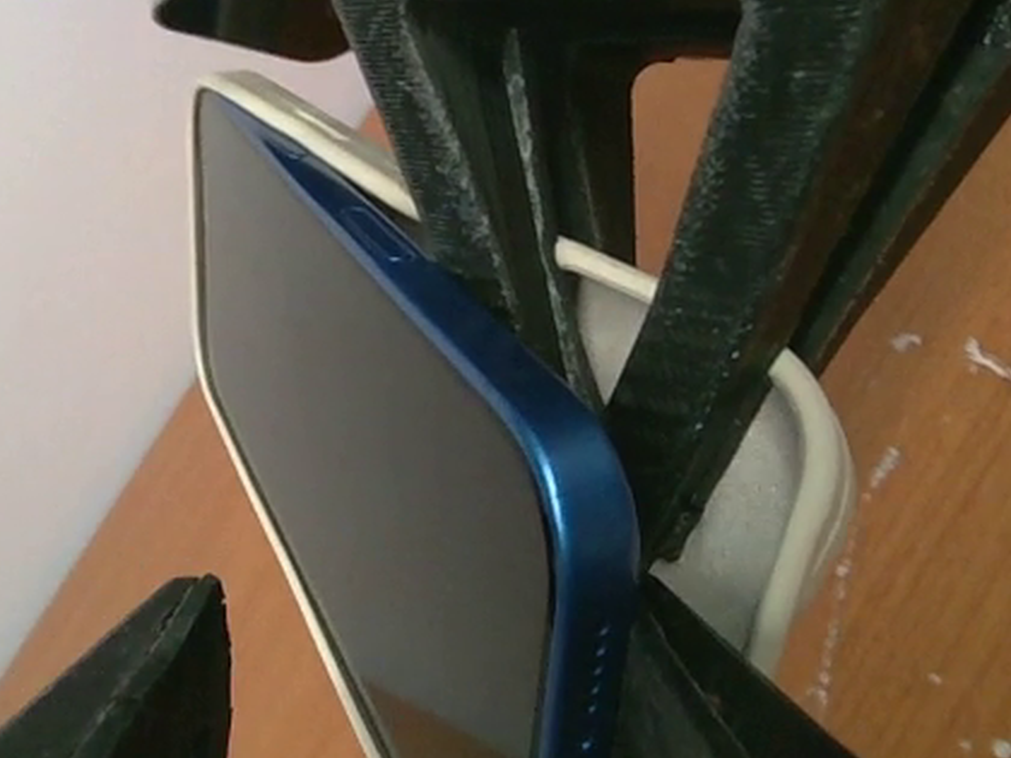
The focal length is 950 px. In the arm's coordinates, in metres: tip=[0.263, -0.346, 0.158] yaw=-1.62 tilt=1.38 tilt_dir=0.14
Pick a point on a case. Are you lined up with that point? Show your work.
Case: at (807, 484)
Spot straight below the gripper: (455, 662)
Error right in the image ≈ 0.040 m
Error up in the image ≈ 0.004 m
Image right, in the arm's axes = (cos(yaw), sin(yaw)) = (cos(-1.62), sin(-1.62)) = (-0.049, -0.999)
Image up, in the arm's axes = (-sin(yaw), cos(yaw)) = (0.999, -0.049)
Move = error right × image right + error up × image up = 0.040 × (-0.049, -0.999) + 0.004 × (0.999, -0.049) = (0.002, -0.040) m
Goal = tip + move = (0.263, -0.346) + (0.002, -0.040) = (0.265, -0.386) m
Distance to move = √(0.002² + (-0.040)²) = 0.040 m
Lined up (within 0.02 m)? 0.040 ≥ 0.02, so no
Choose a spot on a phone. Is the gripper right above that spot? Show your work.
Phone: at (357, 533)
Spot straight below the gripper: (455, 662)
Error right in the image ≈ -0.017 m
Error up in the image ≈ 0.025 m
Image right, in the arm's axes = (cos(yaw), sin(yaw)) = (cos(-1.62), sin(-1.62)) = (-0.049, -0.999)
Image up, in the arm's axes = (-sin(yaw), cos(yaw)) = (0.999, -0.049)
Move = error right × image right + error up × image up = -0.017 × (-0.049, -0.999) + 0.025 × (0.999, -0.049) = (0.026, 0.016) m
Goal = tip + move = (0.263, -0.346) + (0.026, 0.016) = (0.289, -0.330) m
Distance to move = √(0.026² + 0.016²) = 0.031 m
Lined up (within 0.02 m)? 0.031 ≥ 0.02, so no
